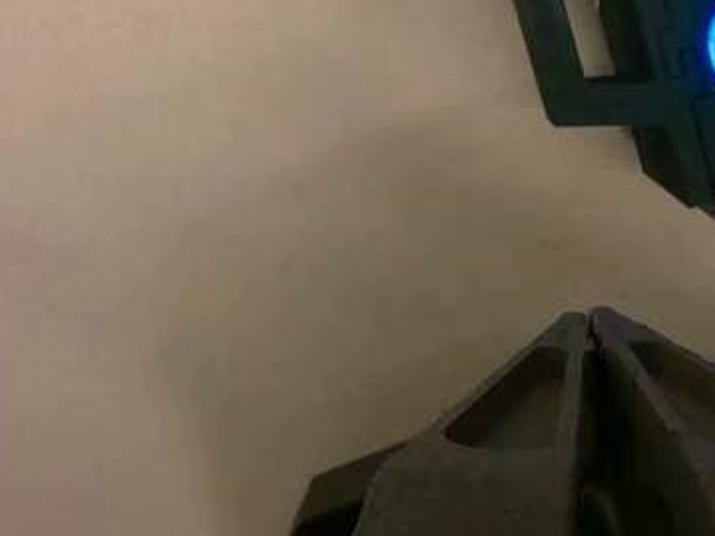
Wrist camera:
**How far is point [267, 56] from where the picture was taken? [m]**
0.367 m

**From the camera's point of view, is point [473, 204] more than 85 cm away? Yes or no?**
No

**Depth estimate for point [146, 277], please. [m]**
0.399 m

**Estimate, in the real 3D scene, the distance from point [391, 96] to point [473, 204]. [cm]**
5.8 cm

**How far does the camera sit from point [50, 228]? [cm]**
39.7 cm

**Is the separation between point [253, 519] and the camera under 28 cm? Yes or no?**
No

